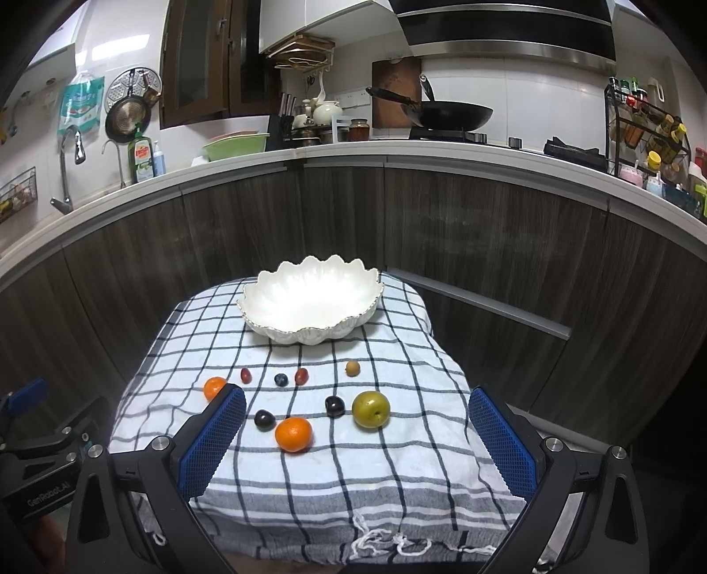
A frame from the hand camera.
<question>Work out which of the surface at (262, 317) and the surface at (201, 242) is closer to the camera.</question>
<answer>The surface at (262, 317)</answer>
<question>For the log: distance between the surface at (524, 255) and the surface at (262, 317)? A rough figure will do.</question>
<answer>~60 cm</answer>
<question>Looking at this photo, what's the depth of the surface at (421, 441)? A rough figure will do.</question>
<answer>~28 cm</answer>
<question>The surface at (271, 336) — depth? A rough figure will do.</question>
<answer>~43 cm</answer>
